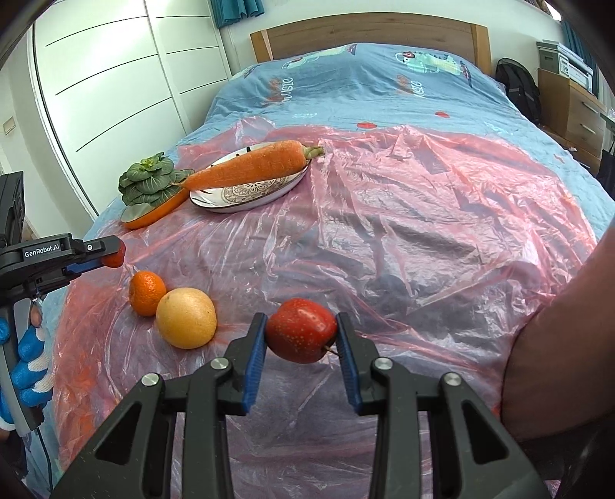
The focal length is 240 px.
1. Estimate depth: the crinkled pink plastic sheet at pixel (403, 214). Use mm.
199 mm
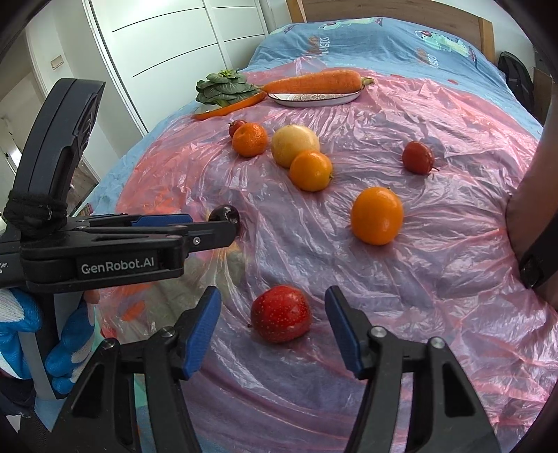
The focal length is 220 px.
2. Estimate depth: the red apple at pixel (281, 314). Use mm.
108 mm
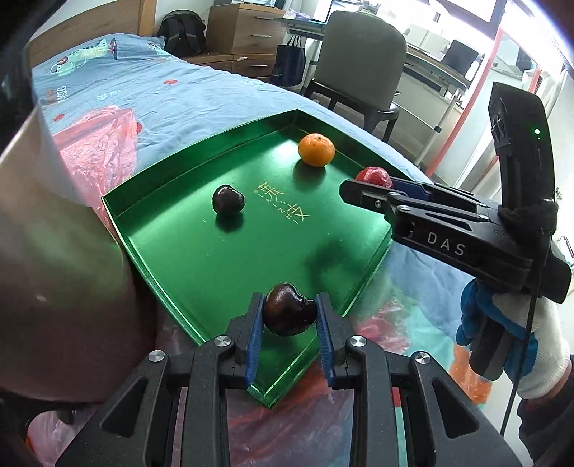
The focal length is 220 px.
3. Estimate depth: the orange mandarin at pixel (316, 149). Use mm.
243 mm
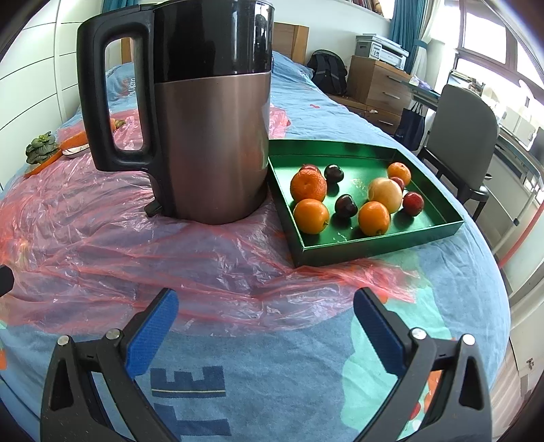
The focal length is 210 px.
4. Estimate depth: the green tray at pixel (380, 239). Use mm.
193 mm
